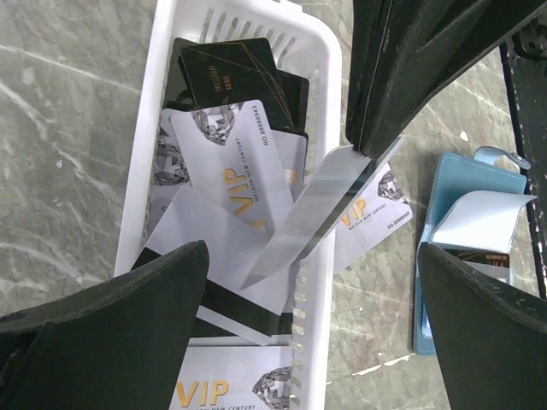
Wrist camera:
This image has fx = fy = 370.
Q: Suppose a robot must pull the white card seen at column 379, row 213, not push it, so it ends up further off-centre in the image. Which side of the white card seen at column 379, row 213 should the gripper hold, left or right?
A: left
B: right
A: B: right
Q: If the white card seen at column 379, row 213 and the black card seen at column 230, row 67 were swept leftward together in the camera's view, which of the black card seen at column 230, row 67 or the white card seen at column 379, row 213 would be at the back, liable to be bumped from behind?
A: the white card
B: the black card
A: A: the white card
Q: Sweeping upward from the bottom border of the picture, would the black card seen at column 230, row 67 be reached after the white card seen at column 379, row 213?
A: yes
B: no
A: A: yes
